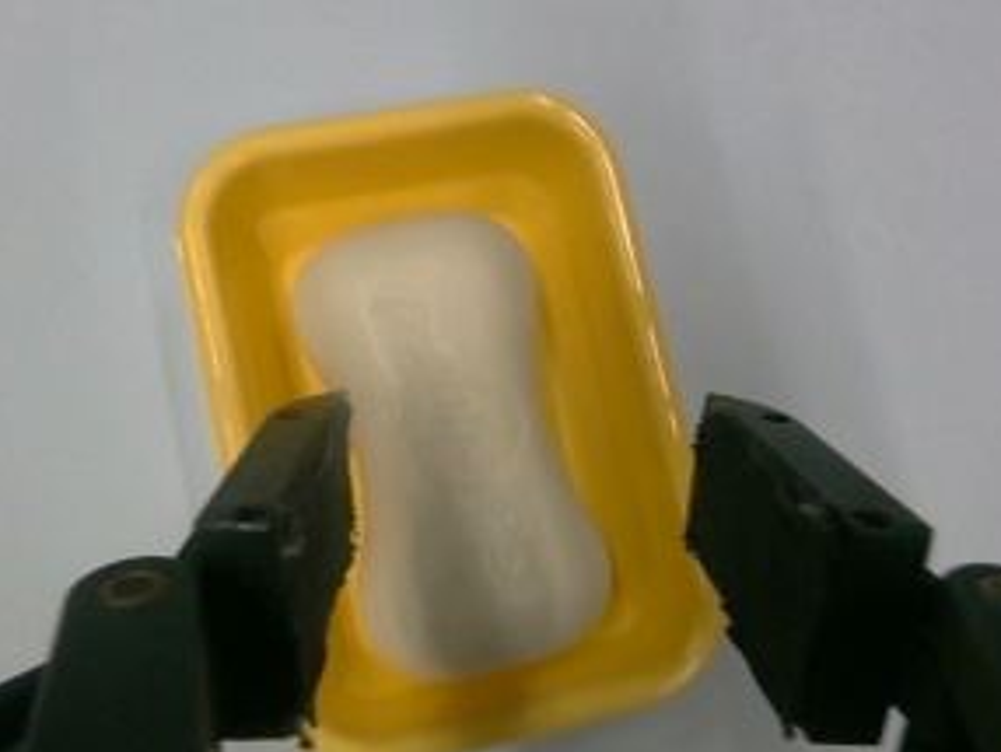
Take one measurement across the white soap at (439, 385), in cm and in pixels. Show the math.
Real size ~ 8.7 cm
Endpoints: (404, 223), (501, 667)
Apparent size = sqrt((501 - 404)**2 + (667 - 223)**2) = 454 px
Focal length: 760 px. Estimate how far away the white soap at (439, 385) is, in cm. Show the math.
Distance = focal length * real size / apparent size = 760 * 8.7 / 454 = 14.6 cm
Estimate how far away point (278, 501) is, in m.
0.075
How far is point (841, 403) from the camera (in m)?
0.196
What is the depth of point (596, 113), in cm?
19.8
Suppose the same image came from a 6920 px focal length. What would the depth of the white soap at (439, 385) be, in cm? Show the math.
Distance = focal length * real size / apparent size = 6920 * 8.7 / 454 = 132.6 cm
